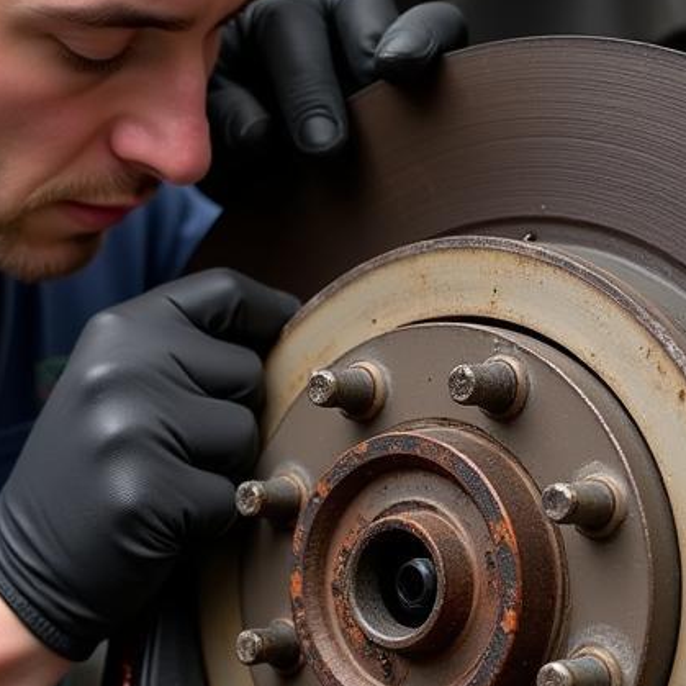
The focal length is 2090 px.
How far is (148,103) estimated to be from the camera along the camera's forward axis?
3.43ft

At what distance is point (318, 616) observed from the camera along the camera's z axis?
0.92 meters

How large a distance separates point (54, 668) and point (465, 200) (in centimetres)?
29

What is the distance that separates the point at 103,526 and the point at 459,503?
17 cm

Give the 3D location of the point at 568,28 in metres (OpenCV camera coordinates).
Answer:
(0.14, -0.20, 1.32)

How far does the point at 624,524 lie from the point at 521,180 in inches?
7.9

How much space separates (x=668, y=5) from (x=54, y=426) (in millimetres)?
468

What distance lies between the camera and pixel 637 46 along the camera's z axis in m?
0.93

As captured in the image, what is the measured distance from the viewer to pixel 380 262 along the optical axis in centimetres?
95

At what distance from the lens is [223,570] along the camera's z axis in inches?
39.1

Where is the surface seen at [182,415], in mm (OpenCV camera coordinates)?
(-72, 33, 948)

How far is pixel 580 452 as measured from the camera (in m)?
0.85

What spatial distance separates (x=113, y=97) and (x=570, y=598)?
37 cm

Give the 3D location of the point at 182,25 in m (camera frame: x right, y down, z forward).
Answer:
(-0.08, -0.15, 1.04)

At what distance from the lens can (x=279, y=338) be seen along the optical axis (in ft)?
3.31

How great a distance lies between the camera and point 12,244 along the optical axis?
110cm

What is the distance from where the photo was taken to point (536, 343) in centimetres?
88

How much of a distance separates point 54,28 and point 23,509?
0.78 feet
